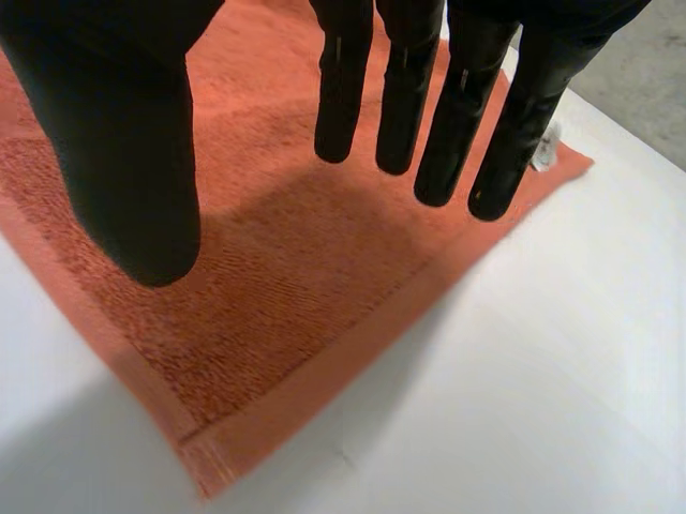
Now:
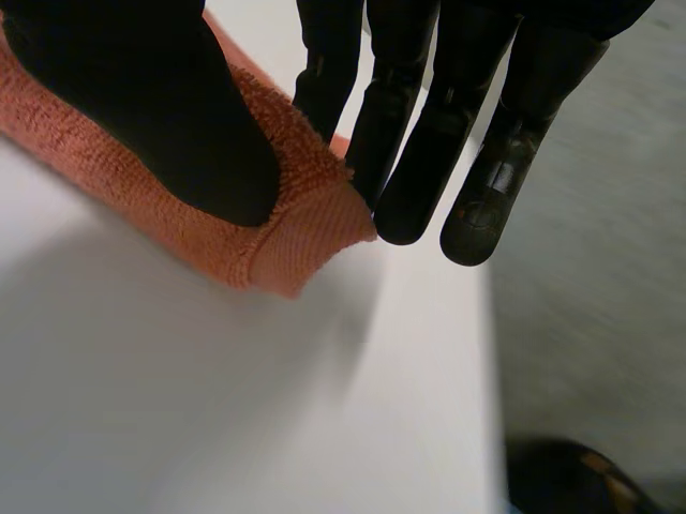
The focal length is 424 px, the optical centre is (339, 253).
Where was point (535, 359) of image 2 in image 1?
out of view
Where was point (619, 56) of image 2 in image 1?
out of view
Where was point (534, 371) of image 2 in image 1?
out of view
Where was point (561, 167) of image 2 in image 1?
out of view
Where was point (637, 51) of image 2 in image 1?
out of view
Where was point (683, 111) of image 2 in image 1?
out of view
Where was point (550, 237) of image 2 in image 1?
out of view
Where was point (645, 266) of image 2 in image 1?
out of view
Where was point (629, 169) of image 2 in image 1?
out of view
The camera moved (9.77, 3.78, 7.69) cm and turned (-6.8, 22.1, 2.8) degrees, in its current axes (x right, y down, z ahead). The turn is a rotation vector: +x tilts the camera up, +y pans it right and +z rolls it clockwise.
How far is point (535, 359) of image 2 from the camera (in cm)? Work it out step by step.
Same point in image 1: out of view, so can't triangulate
Depth by eye ≈ 82.8 cm
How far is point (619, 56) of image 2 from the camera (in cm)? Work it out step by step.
Same point in image 1: out of view, so can't triangulate
Depth by eye ≈ 53.4 cm
